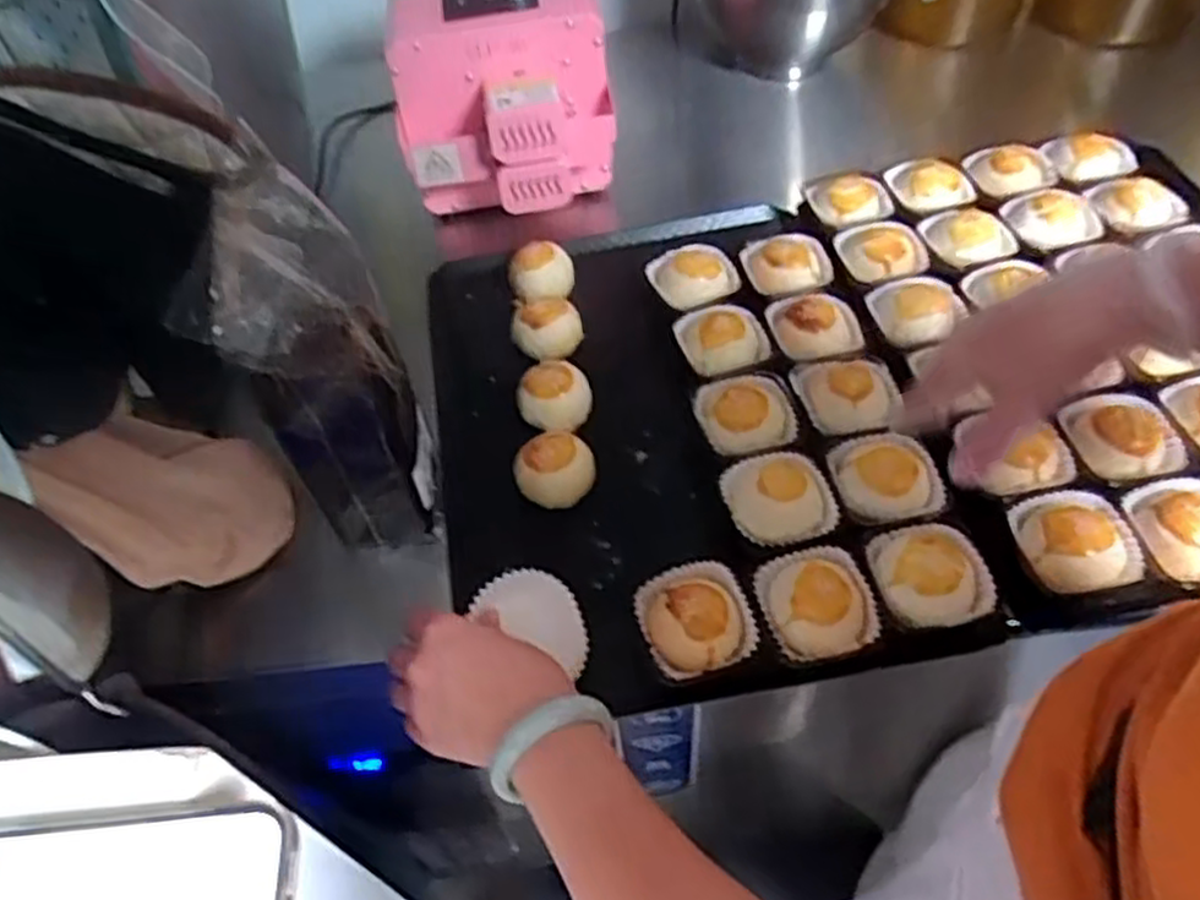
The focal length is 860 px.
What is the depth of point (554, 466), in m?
0.61
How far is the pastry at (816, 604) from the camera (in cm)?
53.2
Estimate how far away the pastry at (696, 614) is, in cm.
53.5
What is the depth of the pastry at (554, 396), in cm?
67.8
